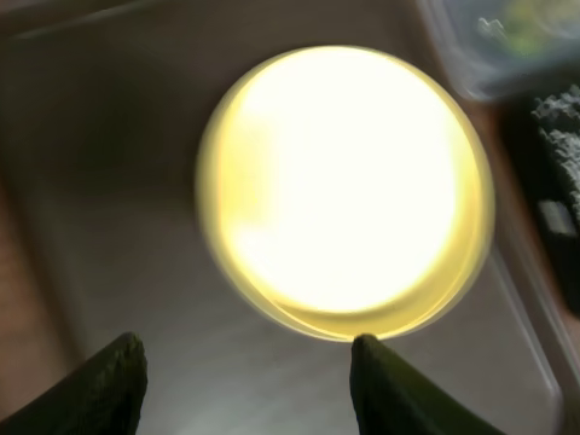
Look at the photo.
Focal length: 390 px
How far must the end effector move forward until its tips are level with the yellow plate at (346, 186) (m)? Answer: 0.179 m
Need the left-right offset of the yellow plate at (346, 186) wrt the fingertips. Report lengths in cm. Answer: right: 7.0 cm
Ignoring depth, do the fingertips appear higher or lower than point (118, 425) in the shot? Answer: higher
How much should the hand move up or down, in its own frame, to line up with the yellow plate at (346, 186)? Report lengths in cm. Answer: down: 2.6 cm
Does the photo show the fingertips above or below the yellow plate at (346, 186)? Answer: below
